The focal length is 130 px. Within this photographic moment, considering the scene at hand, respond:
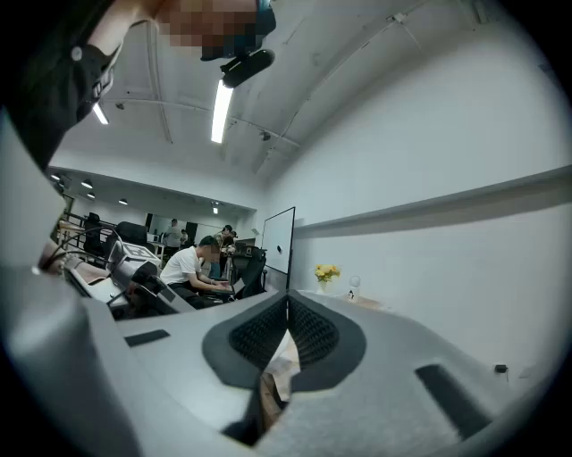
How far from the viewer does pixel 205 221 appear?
13.921ft

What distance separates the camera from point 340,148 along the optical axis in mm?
1351

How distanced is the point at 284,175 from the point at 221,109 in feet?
5.677

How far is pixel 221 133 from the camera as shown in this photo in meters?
1.879

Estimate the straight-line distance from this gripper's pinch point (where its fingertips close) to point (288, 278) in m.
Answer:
1.640

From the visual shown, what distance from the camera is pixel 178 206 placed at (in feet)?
12.603

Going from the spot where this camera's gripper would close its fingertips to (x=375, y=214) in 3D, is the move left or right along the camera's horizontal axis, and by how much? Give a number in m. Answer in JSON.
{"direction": "right", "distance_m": 0.728}

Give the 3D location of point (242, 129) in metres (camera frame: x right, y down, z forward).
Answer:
(-0.877, -1.868, 2.225)

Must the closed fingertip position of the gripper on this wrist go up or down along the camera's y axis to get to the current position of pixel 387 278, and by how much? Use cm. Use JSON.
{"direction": "down", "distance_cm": 35.7}

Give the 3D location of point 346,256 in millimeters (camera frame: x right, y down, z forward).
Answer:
(590, 314, 1272)

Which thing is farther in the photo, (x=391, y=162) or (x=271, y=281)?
(x=271, y=281)

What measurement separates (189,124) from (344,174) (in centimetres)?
321.5

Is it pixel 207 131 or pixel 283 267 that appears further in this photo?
pixel 207 131

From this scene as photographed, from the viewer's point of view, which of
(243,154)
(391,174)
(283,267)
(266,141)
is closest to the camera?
(391,174)

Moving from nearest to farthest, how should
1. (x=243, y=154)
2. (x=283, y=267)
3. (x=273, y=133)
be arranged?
(x=283, y=267)
(x=273, y=133)
(x=243, y=154)

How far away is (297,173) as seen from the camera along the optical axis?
2.271 metres

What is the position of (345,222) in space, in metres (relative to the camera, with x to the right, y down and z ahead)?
(0.609, -0.029, 1.353)

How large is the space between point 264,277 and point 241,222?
9.623 feet

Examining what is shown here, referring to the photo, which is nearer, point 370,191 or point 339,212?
point 370,191

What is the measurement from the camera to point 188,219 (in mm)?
3982

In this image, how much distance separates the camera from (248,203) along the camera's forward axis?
145.33 inches

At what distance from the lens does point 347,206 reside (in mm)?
1188

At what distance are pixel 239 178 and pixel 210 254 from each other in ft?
9.440

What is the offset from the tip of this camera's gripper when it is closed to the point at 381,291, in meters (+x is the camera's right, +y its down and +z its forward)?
(0.737, 0.464, 0.758)

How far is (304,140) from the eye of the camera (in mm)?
2222

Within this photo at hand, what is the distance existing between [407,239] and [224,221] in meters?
4.893

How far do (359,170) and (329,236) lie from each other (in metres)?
0.804
